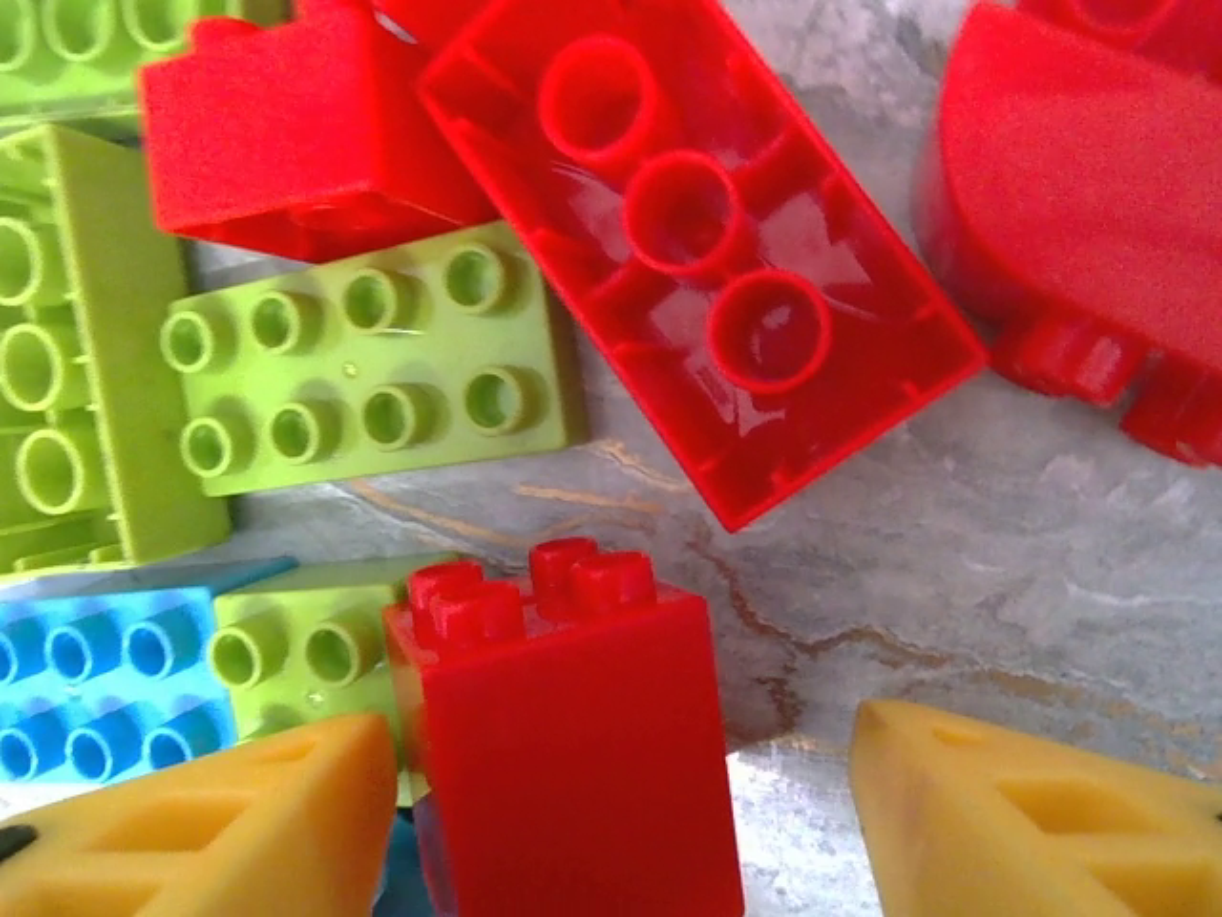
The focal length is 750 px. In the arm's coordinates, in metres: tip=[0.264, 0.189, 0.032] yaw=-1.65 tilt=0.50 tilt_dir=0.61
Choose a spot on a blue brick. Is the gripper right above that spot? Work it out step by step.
Blue brick: pixel (94, 679)
Spot straight below the gripper: (622, 741)
Error right in the picture ~ -0.089 m
Error up in the picture ~ 0.000 m
Picture right, in the arm's axes = (cos(yaw), sin(yaw)) = (cos(-1.65), sin(-1.65)) = (-0.079, -0.997)
Picture up, in the arm's axes = (-sin(yaw), cos(yaw)) = (0.997, -0.079)
Move = error right * picture right + error up * picture up = -0.089 * (-0.079, -0.997) + 0.000 * (0.997, -0.079) = (0.007, 0.089) m
Target = tip + move = (0.264, 0.189) + (0.007, 0.089) = (0.271, 0.278) m
Length of the move = sqrt(0.007**2 + 0.089**2) = 0.089 m
Lined up (within 0.02 m)? 0.089 >= 0.02, so no
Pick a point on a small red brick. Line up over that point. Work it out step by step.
Small red brick: pixel (564, 736)
Spot straight below the gripper: (622, 741)
Error right in the picture ~ -0.001 m
Error up in the picture ~ 0.008 m
Picture right, in the arm's axes = (cos(yaw), sin(yaw)) = (cos(-1.65), sin(-1.65)) = (-0.079, -0.997)
Picture up, in the arm's axes = (-sin(yaw), cos(yaw)) = (0.997, -0.079)
Move = error right * picture right + error up * picture up = -0.001 * (-0.079, -0.997) + 0.008 * (0.997, -0.079) = (0.008, 0.000) m
Target = tip + move = (0.264, 0.189) + (0.008, 0.000) = (0.272, 0.189) m
Length of the move = sqrt(0.008**2 + 0.000**2) = 0.008 m
Lined up before the move (within 0.02 m)? 0.008 < 0.02, so yes
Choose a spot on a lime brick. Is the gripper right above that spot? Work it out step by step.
Lime brick: pixel (306, 652)
Spot straight below the gripper: (622, 741)
Error right in the picture ~ -0.044 m
Error up in the picture ~ 0.009 m
Picture right, in the arm's axes = (cos(yaw), sin(yaw)) = (cos(-1.65), sin(-1.65)) = (-0.079, -0.997)
Picture up, in the arm's axes = (-sin(yaw), cos(yaw)) = (0.997, -0.079)
Move = error right * picture right + error up * picture up = -0.044 * (-0.079, -0.997) + 0.009 * (0.997, -0.079) = (0.012, 0.043) m
Target = tip + move = (0.264, 0.189) + (0.012, 0.043) = (0.276, 0.232) m
Length of the move = sqrt(0.012**2 + 0.043**2) = 0.045 m
Lined up (within 0.02 m)? 0.045 >= 0.02, so no
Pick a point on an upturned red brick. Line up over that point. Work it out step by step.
Upturned red brick: pixel (697, 268)
Spot straight below the gripper: (622, 741)
Error right in the picture ~ 0.012 m
Error up in the picture ~ 0.056 m
Picture right, in the arm's axes = (cos(yaw), sin(yaw)) = (cos(-1.65), sin(-1.65)) = (-0.079, -0.997)
Picture up, in the arm's axes = (-sin(yaw), cos(yaw)) = (0.997, -0.079)
Move = error right * picture right + error up * picture up = 0.012 * (-0.079, -0.997) + 0.056 * (0.997, -0.079) = (0.055, -0.016) m
Target = tip + move = (0.264, 0.189) + (0.055, -0.016) = (0.319, 0.173) m
Length of the move = sqrt(0.055**2 + (-0.016)**2) = 0.057 m
Lined up before the move (within 0.02 m)? 0.057 >= 0.02, so no
